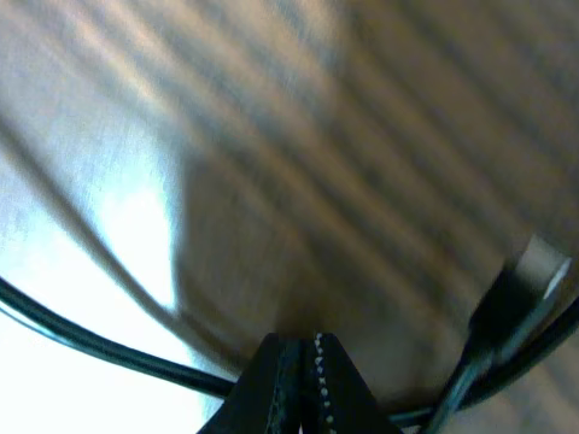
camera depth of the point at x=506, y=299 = 95 millimeters
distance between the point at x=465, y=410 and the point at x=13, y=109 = 132 millimeters
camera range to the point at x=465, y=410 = 105 millimeters
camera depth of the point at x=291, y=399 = 76 millimeters
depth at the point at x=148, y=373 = 96 millimeters
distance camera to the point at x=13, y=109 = 82 millimeters
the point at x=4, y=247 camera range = 89 millimeters
